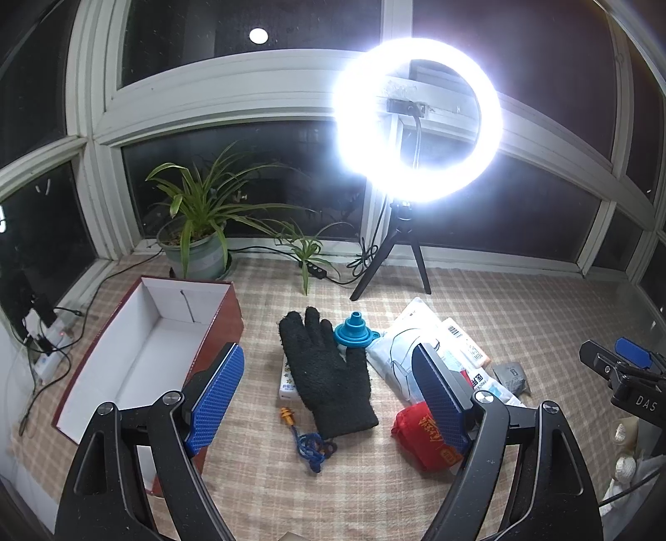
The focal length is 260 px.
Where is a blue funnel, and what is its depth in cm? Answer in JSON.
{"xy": [352, 333], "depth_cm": 37.8}
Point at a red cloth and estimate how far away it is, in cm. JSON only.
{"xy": [415, 429], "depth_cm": 24.5}
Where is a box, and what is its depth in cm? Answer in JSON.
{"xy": [167, 329], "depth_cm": 38.3}
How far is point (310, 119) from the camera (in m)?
0.42
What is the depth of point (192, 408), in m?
0.07
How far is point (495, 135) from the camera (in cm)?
29.9
